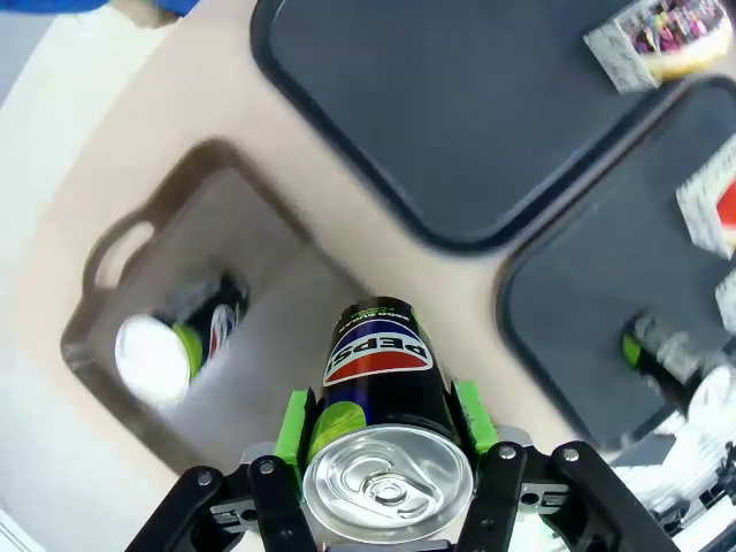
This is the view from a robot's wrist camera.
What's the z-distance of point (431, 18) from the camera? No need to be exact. 26 cm
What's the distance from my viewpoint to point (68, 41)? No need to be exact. 27 cm
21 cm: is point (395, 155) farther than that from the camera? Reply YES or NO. YES
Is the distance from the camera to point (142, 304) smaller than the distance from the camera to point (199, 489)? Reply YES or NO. NO
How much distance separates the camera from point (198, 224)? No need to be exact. 31 cm
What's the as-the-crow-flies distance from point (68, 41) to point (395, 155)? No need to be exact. 33 cm
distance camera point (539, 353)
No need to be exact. 34 cm
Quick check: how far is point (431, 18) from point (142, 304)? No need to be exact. 34 cm
